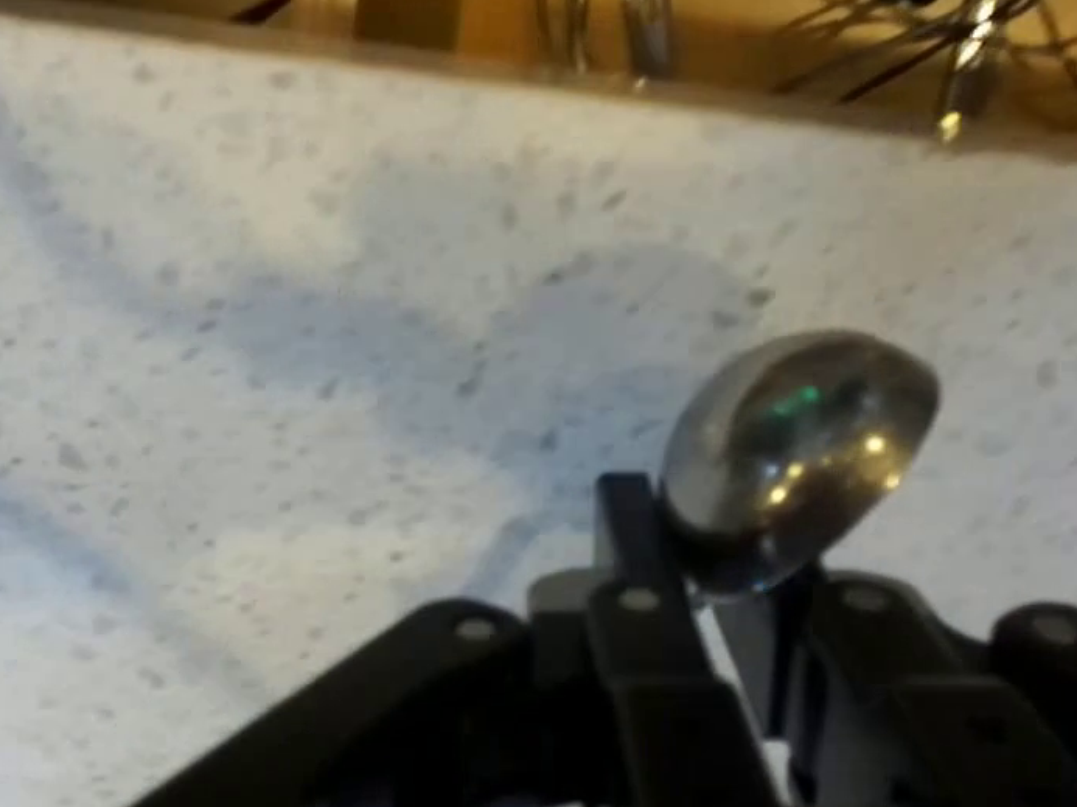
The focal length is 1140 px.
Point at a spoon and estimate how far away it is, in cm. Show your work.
Location: (799, 433)
Endpoints: (716, 373), (856, 523)
Span in the image = sqrt((856 - 716)^2 + (523 - 373)^2) = 205 px
Physical span: about 2.7 cm
Distance from the camera = focal length * physical span / span in the image = 1140 * 2.7 / 205 = 15.0 cm
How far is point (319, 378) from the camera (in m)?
0.179
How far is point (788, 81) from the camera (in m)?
0.313
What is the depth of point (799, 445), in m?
0.141
